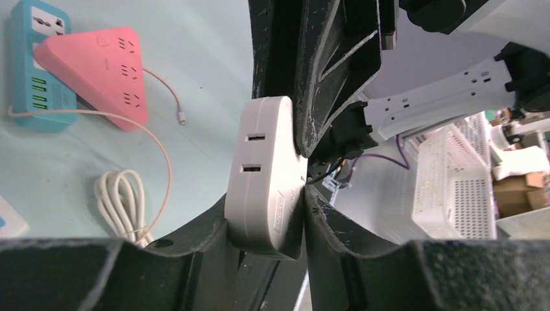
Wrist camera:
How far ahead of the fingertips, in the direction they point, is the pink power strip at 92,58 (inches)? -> 8.9 inches
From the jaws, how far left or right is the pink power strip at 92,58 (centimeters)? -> 22.3 centimeters to the left
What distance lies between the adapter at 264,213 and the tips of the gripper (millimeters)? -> 52 millimeters
